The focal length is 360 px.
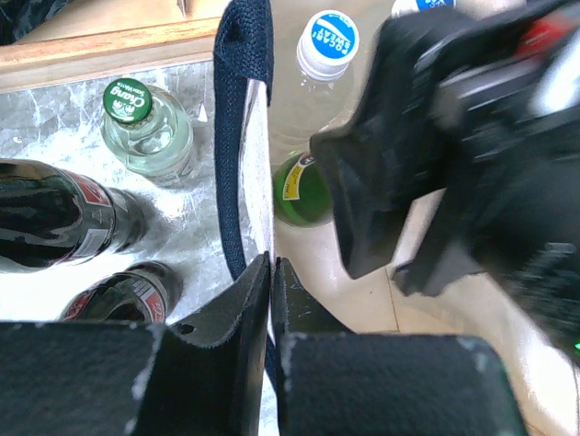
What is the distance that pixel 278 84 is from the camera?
0.225 metres

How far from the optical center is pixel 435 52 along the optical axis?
74 millimetres

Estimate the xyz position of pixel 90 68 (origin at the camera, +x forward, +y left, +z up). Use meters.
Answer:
(0.338, 0.189, 0.142)

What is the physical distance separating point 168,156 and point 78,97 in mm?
172

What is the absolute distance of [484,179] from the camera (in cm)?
8.4

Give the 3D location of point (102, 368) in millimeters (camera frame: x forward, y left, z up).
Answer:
(31, 17, -13)

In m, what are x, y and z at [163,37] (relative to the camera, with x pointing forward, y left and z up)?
(0.325, 0.115, 0.164)

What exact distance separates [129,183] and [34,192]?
7.93 inches

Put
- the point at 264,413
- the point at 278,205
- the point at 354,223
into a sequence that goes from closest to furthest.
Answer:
the point at 264,413
the point at 354,223
the point at 278,205

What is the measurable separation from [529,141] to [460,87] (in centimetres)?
1.8

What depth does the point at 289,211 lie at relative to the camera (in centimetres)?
29.9

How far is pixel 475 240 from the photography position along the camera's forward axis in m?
0.103

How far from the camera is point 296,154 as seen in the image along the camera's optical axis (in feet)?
0.993

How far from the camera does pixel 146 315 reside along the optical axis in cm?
22.3

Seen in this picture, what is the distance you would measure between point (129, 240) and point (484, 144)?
0.993 ft

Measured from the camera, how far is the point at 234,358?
2.18 inches

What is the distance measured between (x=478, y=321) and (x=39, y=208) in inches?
11.80

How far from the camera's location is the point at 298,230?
39.3 cm

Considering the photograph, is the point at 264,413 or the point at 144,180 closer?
the point at 264,413

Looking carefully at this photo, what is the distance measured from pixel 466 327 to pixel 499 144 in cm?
26.0

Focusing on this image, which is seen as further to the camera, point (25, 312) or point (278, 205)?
point (25, 312)

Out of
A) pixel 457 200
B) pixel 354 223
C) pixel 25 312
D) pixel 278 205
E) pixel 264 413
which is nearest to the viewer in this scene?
pixel 264 413
